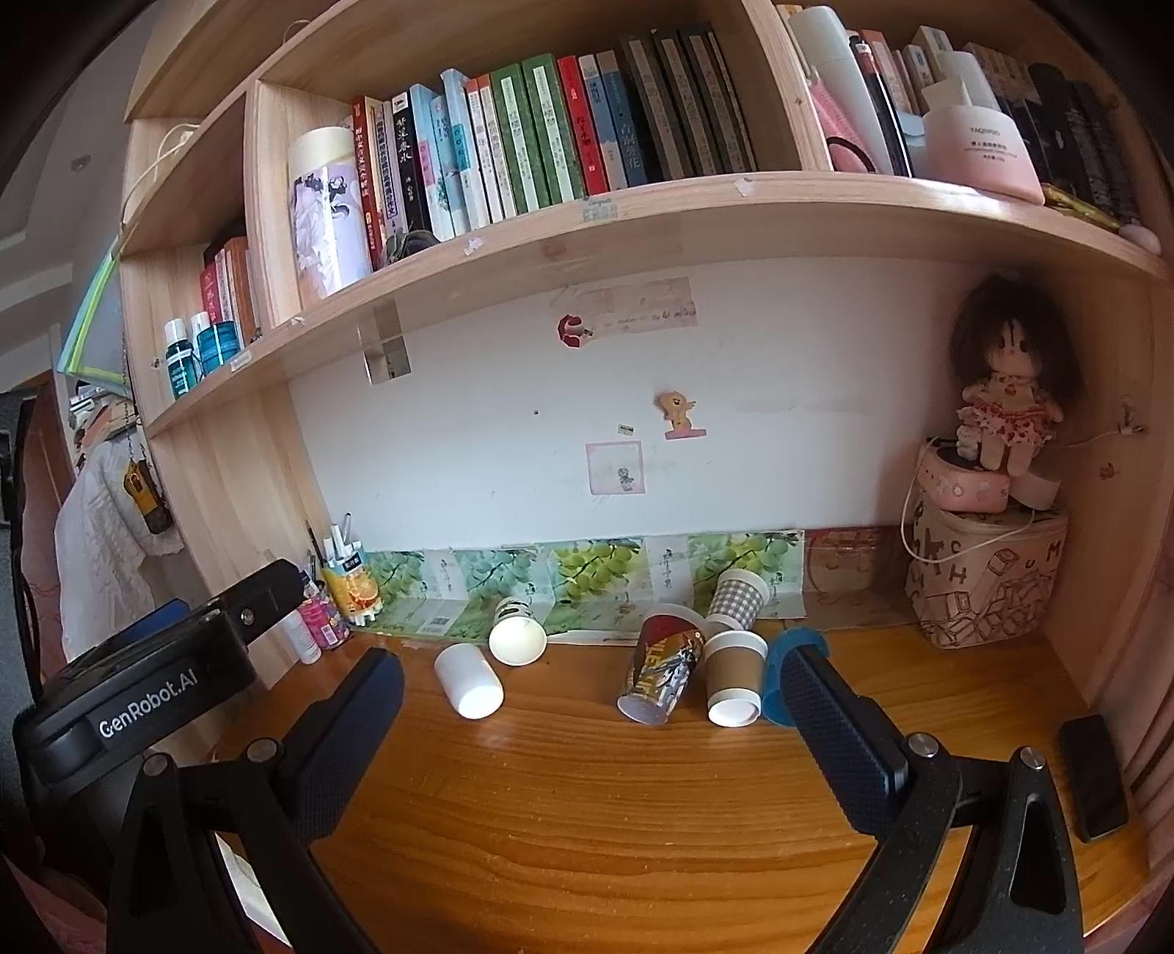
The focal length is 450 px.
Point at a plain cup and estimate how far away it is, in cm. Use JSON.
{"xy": [467, 680], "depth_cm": 48.1}
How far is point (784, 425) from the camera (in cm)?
50.0
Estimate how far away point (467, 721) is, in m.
0.486
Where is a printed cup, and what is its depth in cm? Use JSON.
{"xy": [656, 678], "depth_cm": 42.8}
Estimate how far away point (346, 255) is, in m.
0.273
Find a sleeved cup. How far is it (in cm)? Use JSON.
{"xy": [735, 678], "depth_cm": 41.0}
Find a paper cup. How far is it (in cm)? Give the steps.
Pixel: (517, 632)
Edges: (492, 626), (546, 641)
Size in the image = sqrt((546 - 492)**2 + (641 - 626)**2) = 56 px
True size ~ 7.2 cm
Depth = focal length * true size / size in the image = 450 * 7.2 / 56 = 57.9 cm
